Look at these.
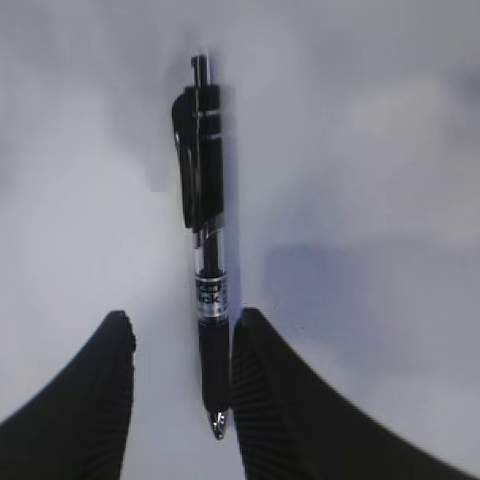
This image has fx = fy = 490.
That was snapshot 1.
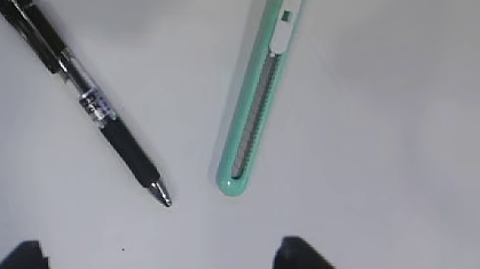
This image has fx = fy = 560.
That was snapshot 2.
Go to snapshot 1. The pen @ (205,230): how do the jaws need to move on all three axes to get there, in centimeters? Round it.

right by 1, up by 0, forward by 5

